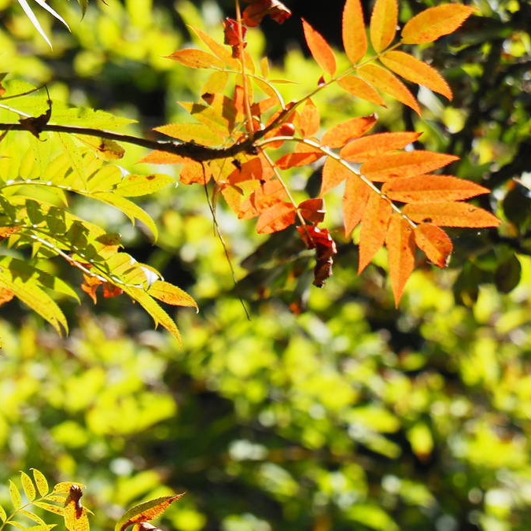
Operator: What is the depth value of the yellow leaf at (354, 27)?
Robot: 54.7 cm
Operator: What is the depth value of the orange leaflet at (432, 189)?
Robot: 54.7 cm
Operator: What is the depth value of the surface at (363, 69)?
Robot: 55.5 cm
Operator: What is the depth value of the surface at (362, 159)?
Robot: 54.7 cm
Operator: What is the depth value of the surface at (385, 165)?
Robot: 54.2 cm
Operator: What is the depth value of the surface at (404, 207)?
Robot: 56.8 cm
